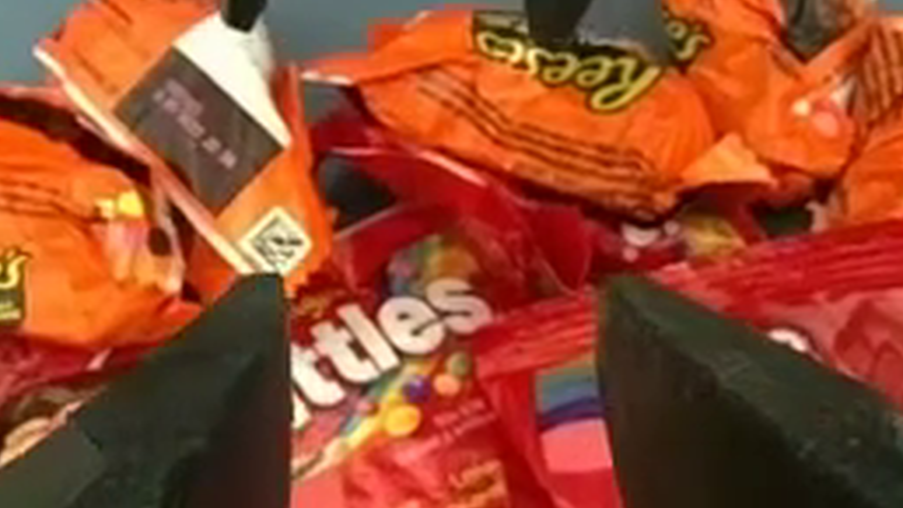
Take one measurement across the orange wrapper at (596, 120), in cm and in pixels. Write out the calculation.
True size ≈ 6.6 cm
Opposite edges: (367, 47), (767, 175)
Size in pixels = √((767 − 367)² + (175 − 47)²) = 420 px
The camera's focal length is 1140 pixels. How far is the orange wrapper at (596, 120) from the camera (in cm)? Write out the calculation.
Distance from the camera = focal length × true size ÷ size in pixels = 1140 × 6.6 ÷ 420 = 17.9 cm
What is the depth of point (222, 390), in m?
0.08
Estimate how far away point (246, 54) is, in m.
0.18
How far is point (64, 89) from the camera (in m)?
0.19
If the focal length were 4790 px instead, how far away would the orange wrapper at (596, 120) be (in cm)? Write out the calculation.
Distance from the camera = focal length × true size ÷ size in pixels = 4790 × 6.6 ÷ 420 = 75.3 cm
